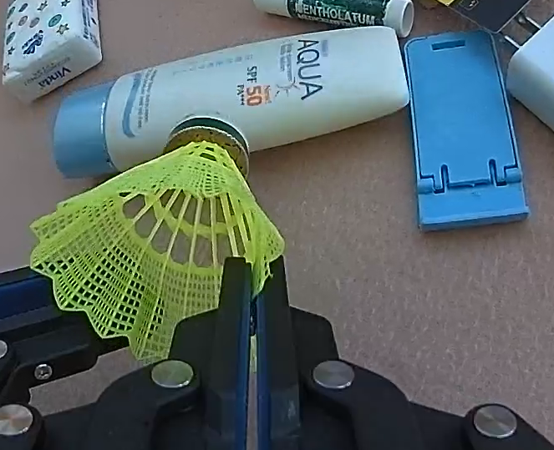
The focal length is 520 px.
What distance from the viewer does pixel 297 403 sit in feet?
0.27

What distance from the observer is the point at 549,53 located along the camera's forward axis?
0.474 ft

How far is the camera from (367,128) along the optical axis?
0.604 ft

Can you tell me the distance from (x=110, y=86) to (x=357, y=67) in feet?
0.33

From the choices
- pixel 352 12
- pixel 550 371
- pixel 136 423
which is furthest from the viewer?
pixel 352 12

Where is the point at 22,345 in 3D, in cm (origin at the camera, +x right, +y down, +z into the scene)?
(-6.1, 3.2, 11.4)

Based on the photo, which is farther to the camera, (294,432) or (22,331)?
(22,331)

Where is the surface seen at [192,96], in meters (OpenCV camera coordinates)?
(-0.031, -0.046, 0.181)

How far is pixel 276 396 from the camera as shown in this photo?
3.23 inches

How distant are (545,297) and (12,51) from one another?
0.27m

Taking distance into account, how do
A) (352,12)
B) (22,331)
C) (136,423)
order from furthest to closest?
(352,12), (22,331), (136,423)

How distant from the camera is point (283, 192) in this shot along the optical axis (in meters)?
0.19

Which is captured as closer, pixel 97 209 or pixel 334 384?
pixel 334 384

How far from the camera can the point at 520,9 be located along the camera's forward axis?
15.7cm

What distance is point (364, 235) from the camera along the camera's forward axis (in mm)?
172

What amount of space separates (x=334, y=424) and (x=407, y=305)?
87 millimetres

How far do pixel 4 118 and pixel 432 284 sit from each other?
0.793 feet

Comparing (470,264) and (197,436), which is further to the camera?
(470,264)

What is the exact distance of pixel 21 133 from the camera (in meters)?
0.25

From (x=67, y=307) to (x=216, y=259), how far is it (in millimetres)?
40

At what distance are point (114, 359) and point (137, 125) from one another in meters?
0.09

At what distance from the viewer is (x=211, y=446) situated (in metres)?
0.07

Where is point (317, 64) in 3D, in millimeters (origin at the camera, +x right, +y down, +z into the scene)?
(15, -55, 172)
